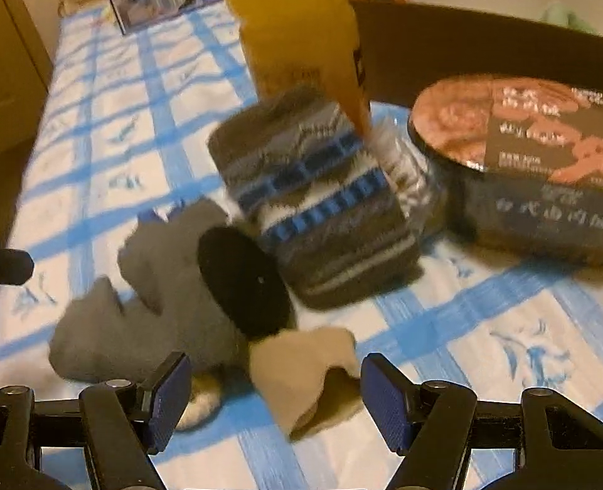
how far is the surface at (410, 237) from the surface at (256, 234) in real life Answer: The distance is about 4 in.
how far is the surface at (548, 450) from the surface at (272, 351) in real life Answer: The distance is about 8 in.
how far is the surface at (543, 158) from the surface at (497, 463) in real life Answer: The distance is about 7 in.
